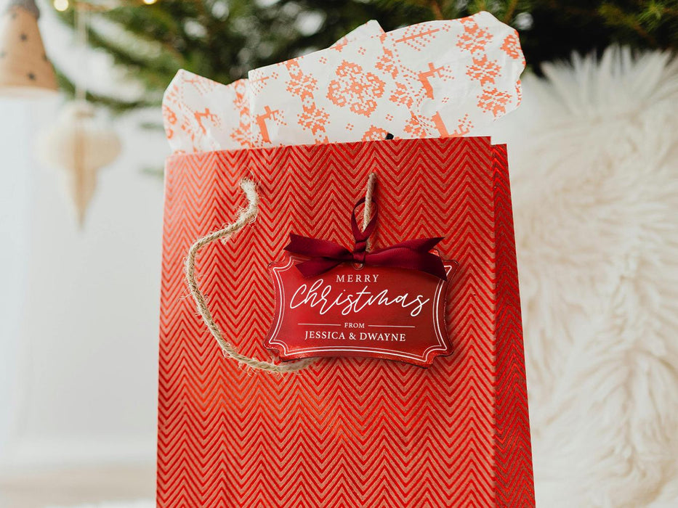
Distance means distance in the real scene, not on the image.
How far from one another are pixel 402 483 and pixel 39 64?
66 centimetres

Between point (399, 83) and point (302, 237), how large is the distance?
131 mm

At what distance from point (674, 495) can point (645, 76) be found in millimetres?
377

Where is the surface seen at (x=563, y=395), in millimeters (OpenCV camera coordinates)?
(212, 133, 519)

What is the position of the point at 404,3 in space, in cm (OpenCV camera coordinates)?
(7, -25, 56)

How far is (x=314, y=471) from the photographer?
1.25ft

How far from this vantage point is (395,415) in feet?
1.20

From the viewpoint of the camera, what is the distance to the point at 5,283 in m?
1.20

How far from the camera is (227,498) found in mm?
399

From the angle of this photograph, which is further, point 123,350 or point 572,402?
point 123,350

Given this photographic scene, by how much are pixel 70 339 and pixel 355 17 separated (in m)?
1.02

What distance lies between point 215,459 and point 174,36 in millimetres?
518

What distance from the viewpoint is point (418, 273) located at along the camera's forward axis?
36 centimetres

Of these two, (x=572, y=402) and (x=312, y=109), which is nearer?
(x=312, y=109)

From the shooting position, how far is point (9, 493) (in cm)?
97

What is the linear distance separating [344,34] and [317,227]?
1.20ft

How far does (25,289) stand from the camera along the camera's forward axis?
4.03 ft

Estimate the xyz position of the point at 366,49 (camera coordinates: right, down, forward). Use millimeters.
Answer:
(20, -146, 392)

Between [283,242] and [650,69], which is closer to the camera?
[283,242]

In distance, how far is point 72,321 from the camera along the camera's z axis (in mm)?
1266

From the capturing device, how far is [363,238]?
0.37m

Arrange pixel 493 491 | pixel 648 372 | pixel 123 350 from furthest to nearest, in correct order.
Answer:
1. pixel 123 350
2. pixel 648 372
3. pixel 493 491

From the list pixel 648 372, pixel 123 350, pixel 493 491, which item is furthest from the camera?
pixel 123 350
